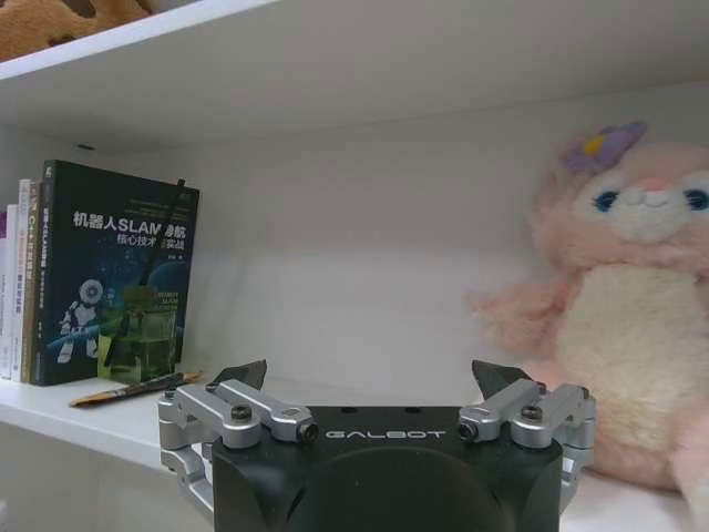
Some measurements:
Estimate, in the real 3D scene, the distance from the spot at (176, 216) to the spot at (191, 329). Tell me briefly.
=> Approximately 16.4 cm.
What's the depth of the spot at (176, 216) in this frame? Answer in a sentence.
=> The spot at (176, 216) sits about 59.9 cm away.
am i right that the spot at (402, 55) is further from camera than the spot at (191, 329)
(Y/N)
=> N
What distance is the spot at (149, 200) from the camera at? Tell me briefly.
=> Looks like 56.6 cm.
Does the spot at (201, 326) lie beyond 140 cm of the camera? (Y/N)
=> N
